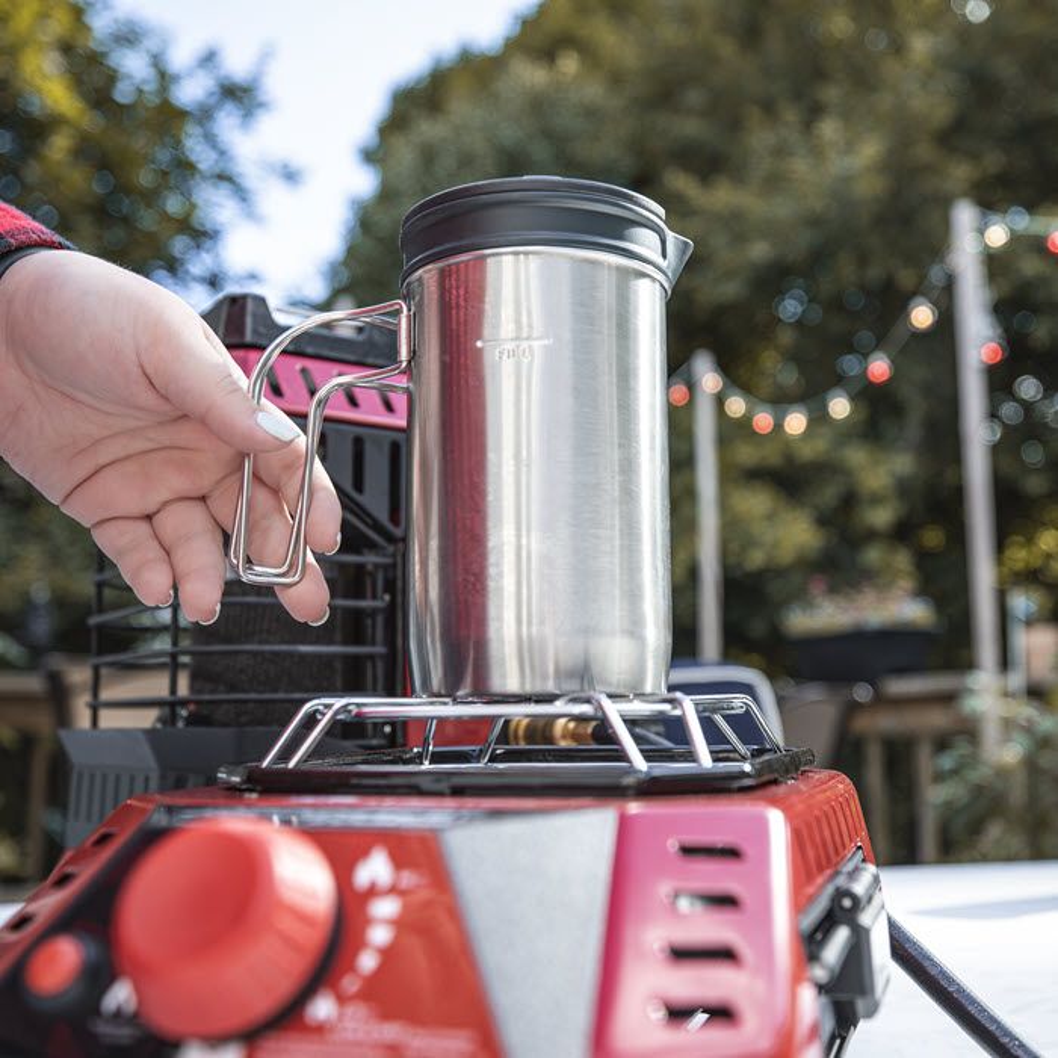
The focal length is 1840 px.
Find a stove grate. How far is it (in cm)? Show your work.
Location: (534, 765)
Opposite edges: (225, 770), (806, 751)
Size in pixels = sqrt((806 - 225)^2 + (770 - 751)^2) = 581 px
True size ≈ 19.4 cm
Depth = focal length * true size / size in pixels = 1840 * 19.4 / 581 = 61.4 cm
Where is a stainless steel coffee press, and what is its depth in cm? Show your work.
Location: (522, 440)
Opposite edges: (522, 694), (526, 177)
Size in pixels = sqrt((526 - 522)^2 + (694 - 177)^2) = 517 px
True size ≈ 17.7 cm
Depth = focal length * true size / size in pixels = 1840 * 17.7 / 517 = 63.0 cm
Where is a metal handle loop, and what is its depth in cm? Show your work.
Location: (313, 431)
Opposite edges: (247, 582), (389, 301)
Size in pixels = sqrt((389 - 247)^2 + (582 - 301)^2) = 315 px
True size ≈ 11.9 cm
Depth = focal length * true size / size in pixels = 1840 * 11.9 / 315 = 69.5 cm
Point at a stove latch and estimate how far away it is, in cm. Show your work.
Location: (848, 943)
Opposite edges: (847, 1033), (851, 857)
Size in pixels = sqrt((851 - 847)^2 + (1033 - 857)^2) = 176 px
True size ≈ 5.3 cm
Depth = focal length * true size / size in pixels = 1840 * 5.3 / 176 = 55.4 cm
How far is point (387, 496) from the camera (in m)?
0.916
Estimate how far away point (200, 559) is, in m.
0.810
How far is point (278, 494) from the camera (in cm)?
81.0
